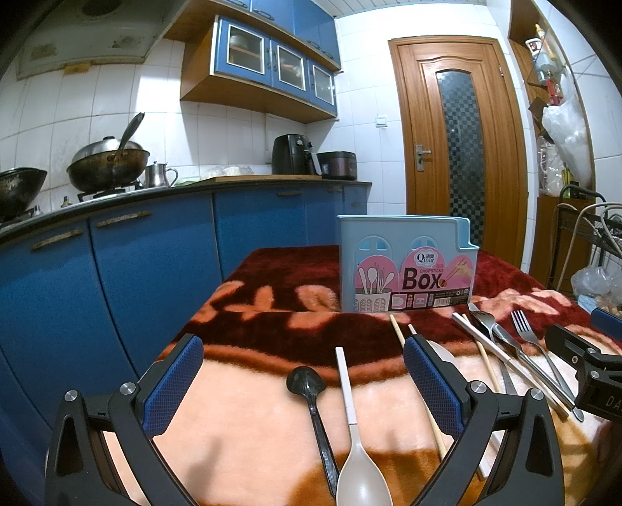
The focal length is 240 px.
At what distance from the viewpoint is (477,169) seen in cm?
114.2

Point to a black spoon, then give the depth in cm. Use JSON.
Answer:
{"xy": [311, 397], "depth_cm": 15.1}

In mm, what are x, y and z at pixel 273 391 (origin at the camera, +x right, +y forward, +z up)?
(-25, 166, -95)

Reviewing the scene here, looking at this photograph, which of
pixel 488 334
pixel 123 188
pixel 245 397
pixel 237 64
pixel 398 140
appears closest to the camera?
pixel 245 397

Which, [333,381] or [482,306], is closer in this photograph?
[333,381]

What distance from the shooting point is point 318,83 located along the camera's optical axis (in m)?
1.293

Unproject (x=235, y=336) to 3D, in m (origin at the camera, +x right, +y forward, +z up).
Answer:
(-0.073, 0.238, -0.073)

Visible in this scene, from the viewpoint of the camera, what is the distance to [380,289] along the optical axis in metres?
0.268

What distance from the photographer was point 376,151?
58.86 inches

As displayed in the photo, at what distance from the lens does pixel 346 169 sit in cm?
145.3

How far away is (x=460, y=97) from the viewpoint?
102.6 centimetres

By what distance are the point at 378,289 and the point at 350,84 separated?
1.812 metres

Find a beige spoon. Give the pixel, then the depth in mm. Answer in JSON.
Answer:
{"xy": [359, 467], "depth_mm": 94}

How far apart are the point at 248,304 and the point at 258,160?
1326 millimetres

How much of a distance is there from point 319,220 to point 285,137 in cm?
53.0

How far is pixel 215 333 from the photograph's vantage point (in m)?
0.243

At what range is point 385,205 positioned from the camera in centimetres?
158.3

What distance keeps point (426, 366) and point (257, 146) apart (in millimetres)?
1571
